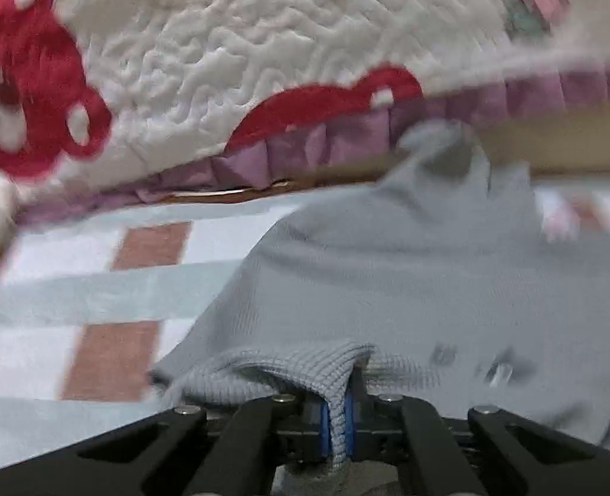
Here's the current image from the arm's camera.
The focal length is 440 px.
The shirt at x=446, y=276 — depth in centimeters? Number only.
32.6
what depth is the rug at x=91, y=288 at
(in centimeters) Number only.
34.8
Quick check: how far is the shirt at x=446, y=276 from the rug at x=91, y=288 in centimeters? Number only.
28.9
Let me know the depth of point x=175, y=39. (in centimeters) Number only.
36.8
